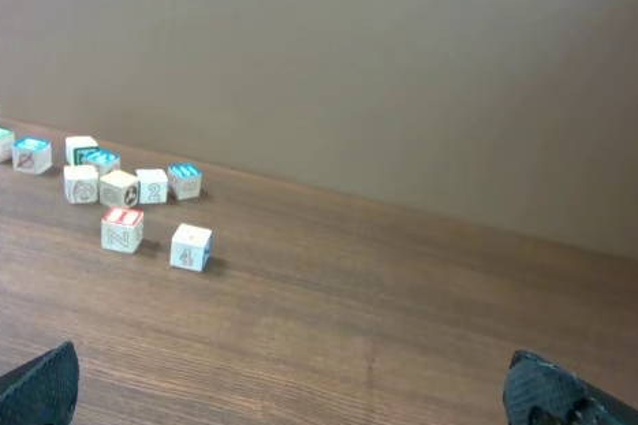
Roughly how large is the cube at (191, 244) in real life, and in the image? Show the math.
Physical span ~ 3.7 cm
Edge pixels: (186, 267), (195, 227)
Span in pixels = sqrt((195 - 186)**2 + (267 - 227)**2) = 41 px
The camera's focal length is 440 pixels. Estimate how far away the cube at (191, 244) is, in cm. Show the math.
Distance from the camera = focal length * physical span / span in pixels = 440 * 3.7 / 41 = 39.7 cm
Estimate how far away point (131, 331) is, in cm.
32.9
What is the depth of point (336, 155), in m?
0.61
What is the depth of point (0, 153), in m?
0.51
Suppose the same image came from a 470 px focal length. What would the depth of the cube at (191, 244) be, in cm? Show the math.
Distance from the camera = focal length * physical span / span in pixels = 470 * 3.7 / 41 = 42.4 cm
